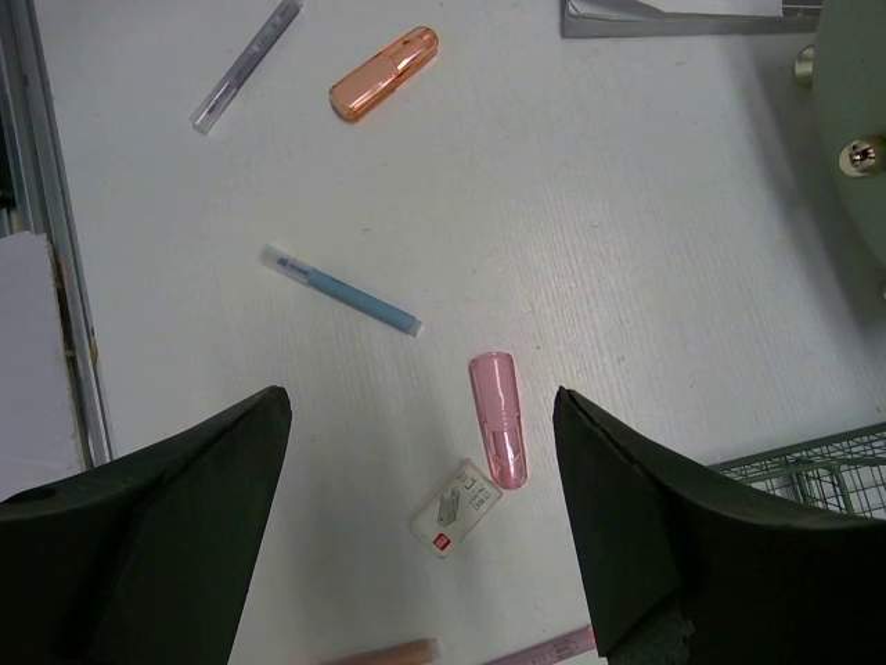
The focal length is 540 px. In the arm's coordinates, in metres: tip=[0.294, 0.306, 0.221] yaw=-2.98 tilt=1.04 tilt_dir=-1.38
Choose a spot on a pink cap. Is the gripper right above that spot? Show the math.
Pink cap: at (493, 377)
Spot straight below the gripper: (451, 413)
Offset right in the picture: about 0.027 m
Offset up in the picture: about 0.023 m
Picture right, in the arm's axes = (cos(yaw), sin(yaw)) = (cos(-2.98), sin(-2.98)) = (-0.987, -0.161)
Picture up, in the arm's axes = (-sin(yaw), cos(yaw)) = (0.161, -0.987)
Move = offset right * picture right + offset up * picture up = 0.027 * (-0.987, -0.161) + 0.023 * (0.161, -0.987) = (-0.023, -0.027) m
Goal = tip + move = (0.294, 0.306) + (-0.023, -0.027) = (0.271, 0.279) m
Length of the move = sqrt((-0.023)^2 + (-0.027)^2) = 0.035 m
Lined up (within 0.02 m)? 0.035 >= 0.02, so no
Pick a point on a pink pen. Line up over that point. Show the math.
Pink pen: at (571, 644)
Spot straight below the gripper: (451, 413)
Offset right in the picture: about 0.074 m
Offset up in the picture: about -0.140 m
Picture right, in the arm's axes = (cos(yaw), sin(yaw)) = (cos(-2.98), sin(-2.98)) = (-0.987, -0.161)
Picture up, in the arm's axes = (-sin(yaw), cos(yaw)) = (0.161, -0.987)
Move = offset right * picture right + offset up * picture up = 0.074 * (-0.987, -0.161) + (-0.140) * (0.161, -0.987) = (-0.096, 0.126) m
Goal = tip + move = (0.294, 0.306) + (-0.096, 0.126) = (0.198, 0.432) m
Length of the move = sqrt((-0.096)^2 + 0.126^2) = 0.158 m
Lined up before moving (within 0.02 m)? 0.158 >= 0.02, so no
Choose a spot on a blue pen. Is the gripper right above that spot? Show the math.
Blue pen: at (274, 259)
Spot straight below the gripper: (451, 413)
Offset right in the picture: about -0.120 m
Offset up in the picture: about 0.103 m
Picture right, in the arm's axes = (cos(yaw), sin(yaw)) = (cos(-2.98), sin(-2.98)) = (-0.987, -0.161)
Picture up, in the arm's axes = (-sin(yaw), cos(yaw)) = (0.161, -0.987)
Move = offset right * picture right + offset up * picture up = -0.120 * (-0.987, -0.161) + 0.103 * (0.161, -0.987) = (0.135, -0.082) m
Goal = tip + move = (0.294, 0.306) + (0.135, -0.082) = (0.429, 0.224) m
Length of the move = sqrt(0.135^2 + (-0.082)^2) = 0.158 m
Lined up (within 0.02 m)? 0.158 >= 0.02, so no
